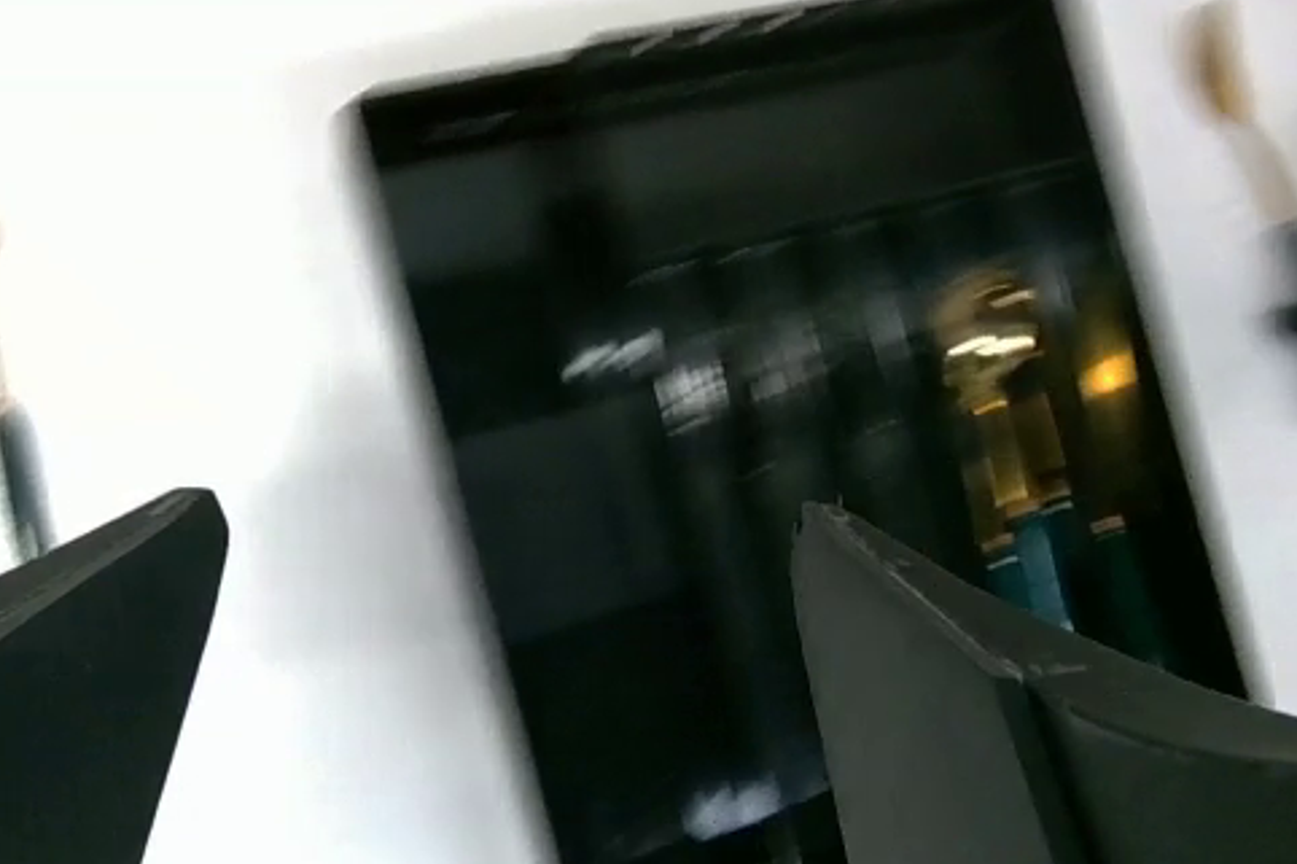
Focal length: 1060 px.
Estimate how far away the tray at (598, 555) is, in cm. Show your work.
Physical span ≈ 29.2 cm
Edge pixels: (475, 558), (1163, 364)
Apparent span = sqrt((1163 - 475)^2 + (558 - 364)^2) = 715 px
Depth = focal length * physical span / apparent span = 1060 * 29.2 / 715 = 43.3 cm
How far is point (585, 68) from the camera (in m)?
0.373
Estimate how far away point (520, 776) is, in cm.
39.6
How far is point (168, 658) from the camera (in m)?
0.130
